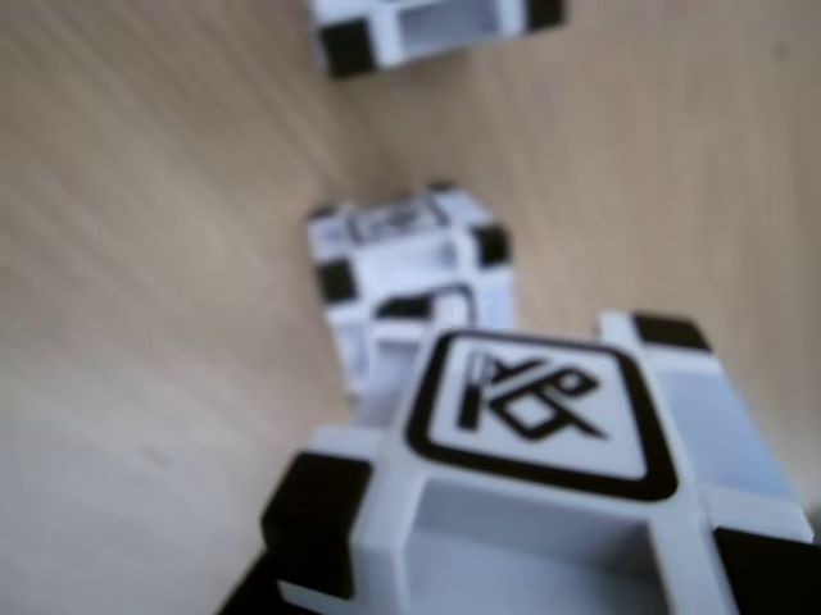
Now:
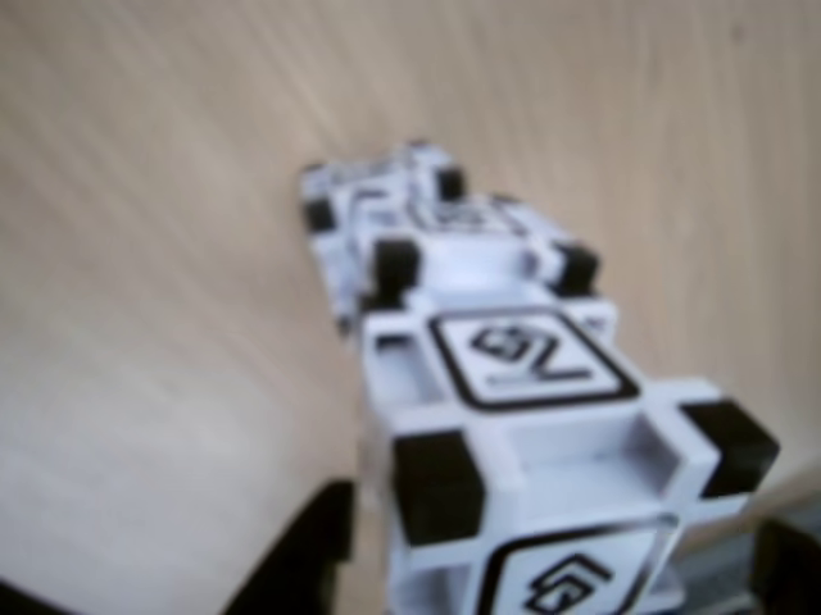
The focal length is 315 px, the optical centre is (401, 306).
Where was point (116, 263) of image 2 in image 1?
[74, 273]
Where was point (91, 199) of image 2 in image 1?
[43, 202]
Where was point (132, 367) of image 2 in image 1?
[101, 387]
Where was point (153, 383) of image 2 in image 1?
[124, 406]
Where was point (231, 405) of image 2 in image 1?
[210, 431]
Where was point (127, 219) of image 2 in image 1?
[82, 224]
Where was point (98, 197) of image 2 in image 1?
[50, 200]
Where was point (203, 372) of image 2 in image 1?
[176, 394]
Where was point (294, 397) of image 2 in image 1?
[278, 423]
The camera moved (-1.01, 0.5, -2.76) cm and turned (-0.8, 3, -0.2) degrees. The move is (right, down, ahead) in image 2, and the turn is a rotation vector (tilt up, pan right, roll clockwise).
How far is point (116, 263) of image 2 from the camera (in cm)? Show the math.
In image 1: (74, 273)
Lens distortion: small
With the camera's turn undone = (74, 273) rotated by (0.8, -3, 0.2) degrees = (37, 265)
Parallax in x = 37 - 116 = -79 px
Pixels from centre = 37 - 401 = -364 px
Depth = (focal length · move right - pixels from centre · move ahead) / parallax = (315 · (-1.01) - (-364) · (-2.76)) / (-79) = (-318.15 - 1004.64) / (-79) = -1322.79 / (-79) = 16.7 cm
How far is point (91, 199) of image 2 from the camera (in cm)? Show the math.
In image 1: (43, 202)
Lens distortion: small
With the camera's turn undone = (43, 202) rotated by (0.8, -3, 0.2) degrees = (1, 189)
Parallax in x = 1 - 91 = -90 px
Pixels from centre = 1 - 401 = -400 px
Depth = (focal length · move right - pixels from centre · move ahead) / parallax = (315 · (-1.01) - (-400) · (-2.76)) / (-90) = (-318.15 - 1104) / (-90) = -1422.15 / (-90) = 15.8 cm
